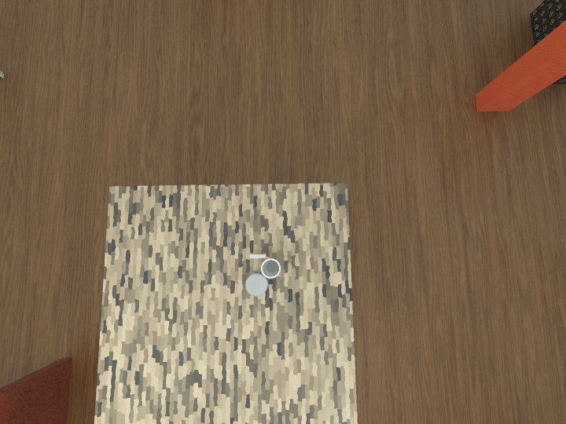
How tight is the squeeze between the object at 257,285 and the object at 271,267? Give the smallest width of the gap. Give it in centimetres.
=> around 1.3 cm
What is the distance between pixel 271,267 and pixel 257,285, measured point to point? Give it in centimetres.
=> around 8.8 cm
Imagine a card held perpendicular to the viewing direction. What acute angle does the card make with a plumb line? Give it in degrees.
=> around 82°
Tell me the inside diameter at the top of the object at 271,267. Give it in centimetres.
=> around 5.9 cm
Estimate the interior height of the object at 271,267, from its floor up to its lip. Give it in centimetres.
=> around 10.1 cm
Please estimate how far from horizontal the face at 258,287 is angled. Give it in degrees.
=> around 0°
